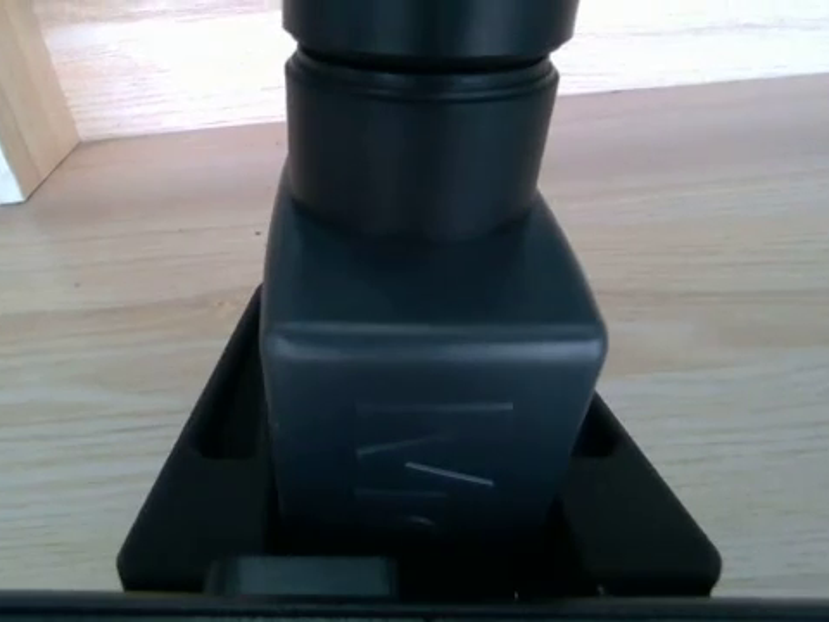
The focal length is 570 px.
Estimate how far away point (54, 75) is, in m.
0.400
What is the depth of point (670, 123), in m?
0.355
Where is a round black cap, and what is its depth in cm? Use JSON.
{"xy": [375, 31], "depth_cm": 5.8}
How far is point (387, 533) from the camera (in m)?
0.076
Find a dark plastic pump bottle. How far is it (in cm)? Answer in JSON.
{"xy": [434, 339], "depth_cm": 6.0}
